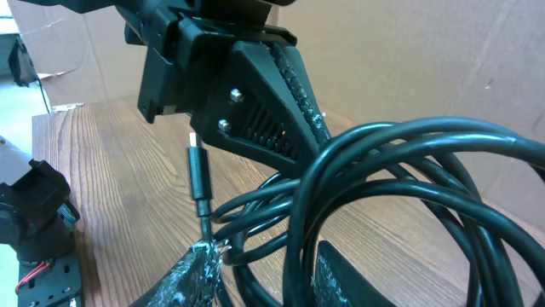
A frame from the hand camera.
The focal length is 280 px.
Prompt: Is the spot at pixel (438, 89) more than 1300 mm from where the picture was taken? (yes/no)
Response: No.

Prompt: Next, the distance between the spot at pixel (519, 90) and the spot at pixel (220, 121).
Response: 62.2 cm.

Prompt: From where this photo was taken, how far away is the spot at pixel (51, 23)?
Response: 71.8 cm.

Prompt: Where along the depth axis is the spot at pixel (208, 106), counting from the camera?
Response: 15.9 cm.

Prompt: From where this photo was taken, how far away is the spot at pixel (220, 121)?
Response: 15.8 cm.

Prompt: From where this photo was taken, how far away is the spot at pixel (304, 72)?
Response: 16.2 cm.

